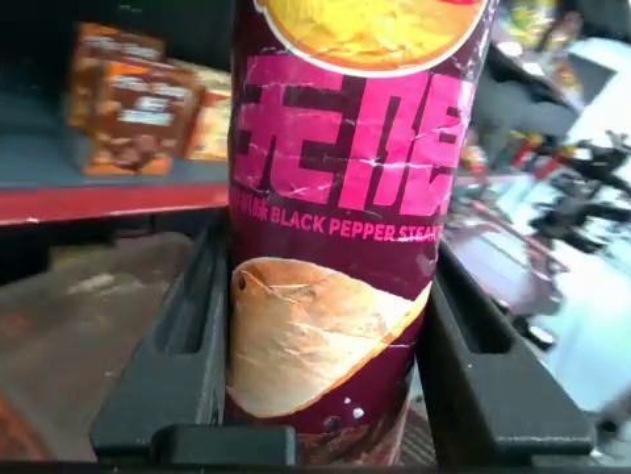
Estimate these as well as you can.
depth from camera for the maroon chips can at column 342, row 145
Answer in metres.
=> 0.077 metres
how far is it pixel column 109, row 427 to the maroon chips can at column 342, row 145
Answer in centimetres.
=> 6.0 centimetres
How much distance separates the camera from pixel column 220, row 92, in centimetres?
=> 69.3 centimetres
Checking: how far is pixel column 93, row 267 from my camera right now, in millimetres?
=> 537 millimetres
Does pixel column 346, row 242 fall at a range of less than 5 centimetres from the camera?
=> No
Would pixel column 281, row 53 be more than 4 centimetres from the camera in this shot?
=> Yes
